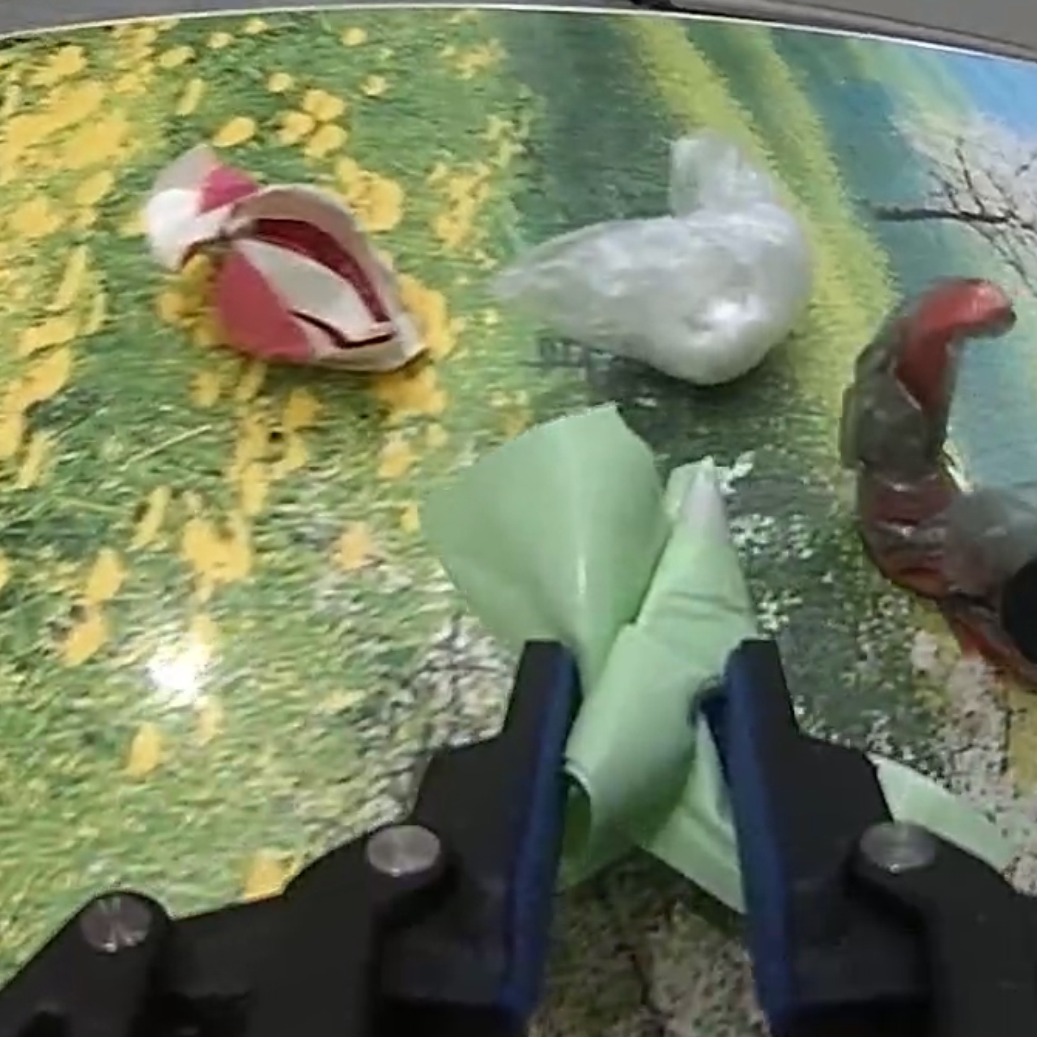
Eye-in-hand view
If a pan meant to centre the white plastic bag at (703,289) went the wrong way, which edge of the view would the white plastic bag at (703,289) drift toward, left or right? right
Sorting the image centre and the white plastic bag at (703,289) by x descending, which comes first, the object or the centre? the object
